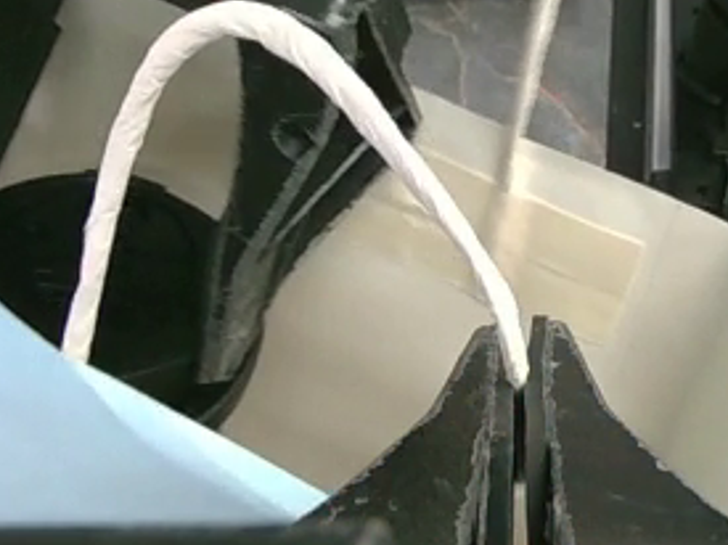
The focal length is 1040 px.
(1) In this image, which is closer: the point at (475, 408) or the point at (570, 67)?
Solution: point at (475, 408)
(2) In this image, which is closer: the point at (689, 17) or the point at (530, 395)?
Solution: point at (530, 395)
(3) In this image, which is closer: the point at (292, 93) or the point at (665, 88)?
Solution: point at (292, 93)
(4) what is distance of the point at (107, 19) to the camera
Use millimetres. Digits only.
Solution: 276
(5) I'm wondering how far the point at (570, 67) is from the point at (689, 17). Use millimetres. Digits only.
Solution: 83
